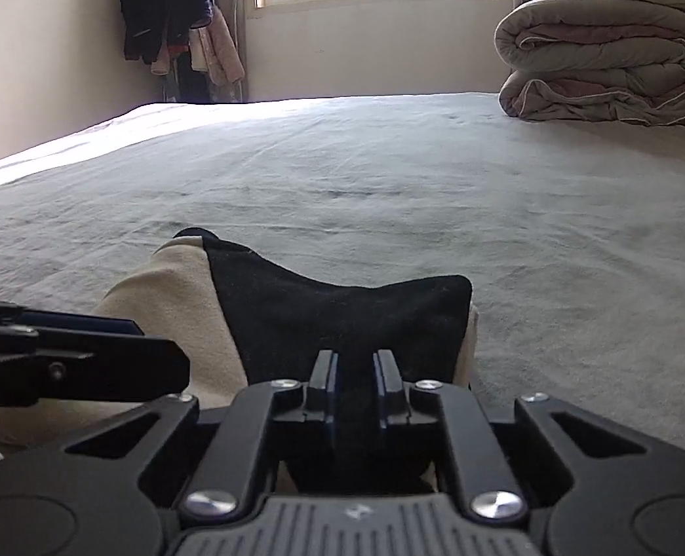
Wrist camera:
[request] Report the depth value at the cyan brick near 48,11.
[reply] I can't see the cyan brick here.
[request] Tell me if the beige cloth near 161,309 is farther away than point 180,107. Reply YES or NO.
[reply] NO
